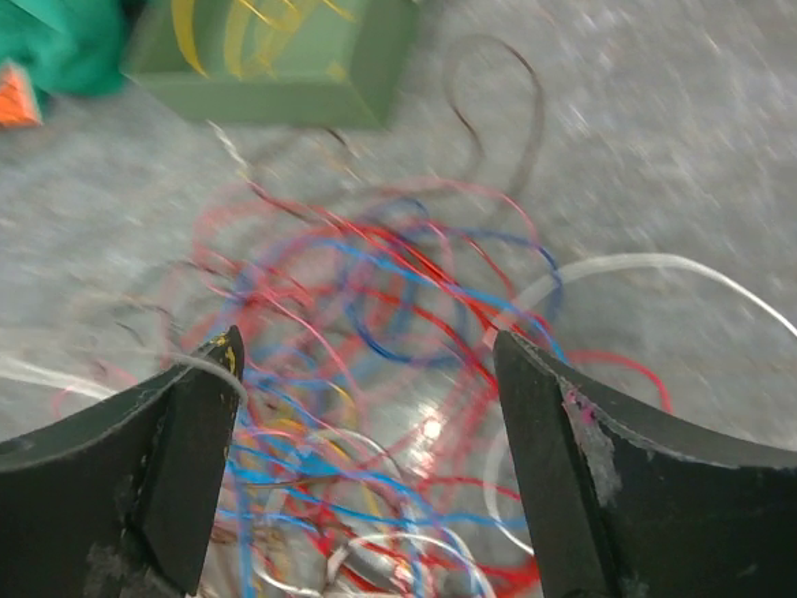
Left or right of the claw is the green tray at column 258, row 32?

It's left for the green tray at column 258, row 32.

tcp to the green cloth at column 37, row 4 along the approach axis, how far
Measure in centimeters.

Approximately 35.4 centimeters.

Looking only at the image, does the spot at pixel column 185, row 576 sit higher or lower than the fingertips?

The spot at pixel column 185, row 576 is lower in the image.

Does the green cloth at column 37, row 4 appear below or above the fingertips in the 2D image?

The green cloth at column 37, row 4 appears above the fingertips in the 2D image.

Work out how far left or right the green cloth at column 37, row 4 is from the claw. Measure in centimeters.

Best guess: 26.4 centimeters to the left.

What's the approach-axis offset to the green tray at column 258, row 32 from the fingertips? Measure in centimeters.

Around 35.5 centimeters to go.

